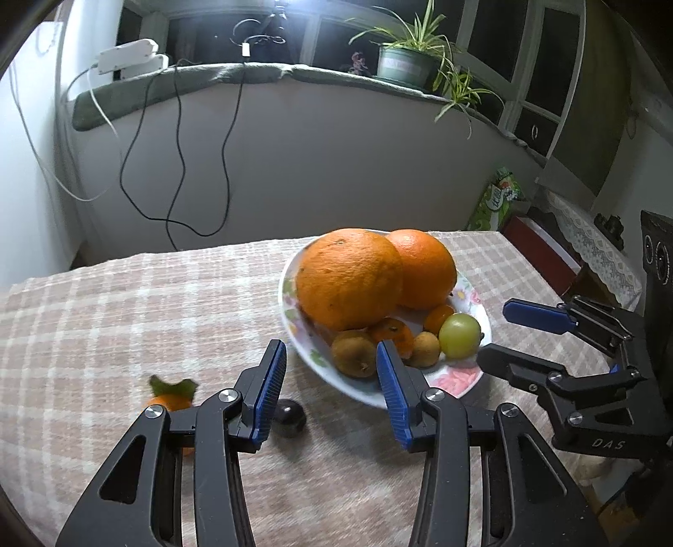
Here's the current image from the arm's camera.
Give me the range from the camera to the dark plum seen at <289, 418>.
13.0 centimetres.
The potted plant seen at <404, 63> and the green fruit seen at <459, 335>: distance?
61.5 centimetres.
Quick one: depth of the point at <510, 100>?
124.7 centimetres.
Does the potted plant seen at <404, 63> or the brown kiwi seen at <353, 352> sit farther from the camera?
The potted plant.
